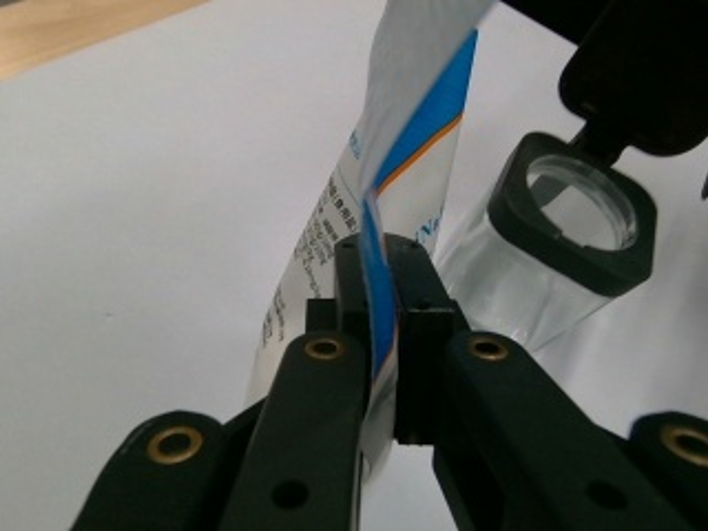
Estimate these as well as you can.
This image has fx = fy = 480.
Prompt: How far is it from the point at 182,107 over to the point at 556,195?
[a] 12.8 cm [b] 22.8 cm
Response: [b] 22.8 cm

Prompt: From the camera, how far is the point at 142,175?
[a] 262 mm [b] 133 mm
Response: [a] 262 mm

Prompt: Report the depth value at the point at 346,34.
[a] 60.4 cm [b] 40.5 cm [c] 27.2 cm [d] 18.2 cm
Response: [b] 40.5 cm

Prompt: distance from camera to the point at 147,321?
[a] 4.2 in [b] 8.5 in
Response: [b] 8.5 in

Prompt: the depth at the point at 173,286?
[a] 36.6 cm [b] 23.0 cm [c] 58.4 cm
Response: [b] 23.0 cm

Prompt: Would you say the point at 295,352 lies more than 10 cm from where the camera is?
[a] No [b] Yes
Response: [a] No

